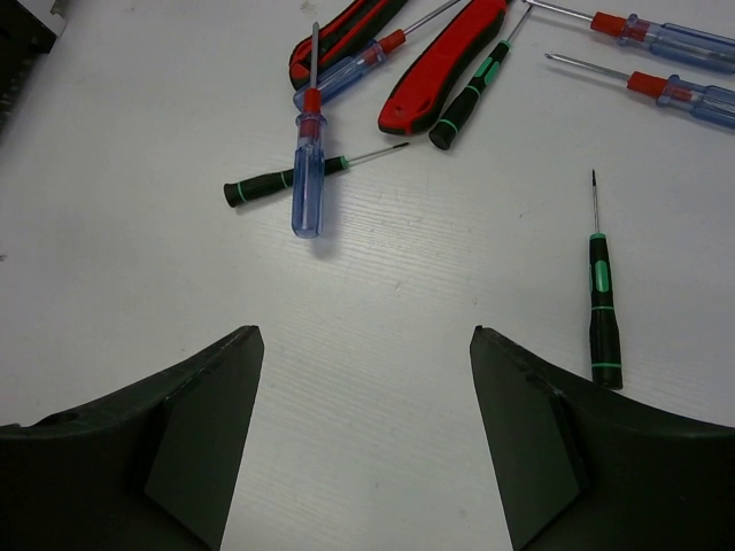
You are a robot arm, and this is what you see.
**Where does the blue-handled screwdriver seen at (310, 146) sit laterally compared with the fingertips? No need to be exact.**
left: 0.04 metres

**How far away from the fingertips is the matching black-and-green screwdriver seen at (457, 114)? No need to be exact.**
0.23 metres

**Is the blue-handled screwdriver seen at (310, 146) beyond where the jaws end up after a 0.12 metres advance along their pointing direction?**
yes

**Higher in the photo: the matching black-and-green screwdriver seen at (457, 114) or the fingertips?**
the matching black-and-green screwdriver seen at (457, 114)

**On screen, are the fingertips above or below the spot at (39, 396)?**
above

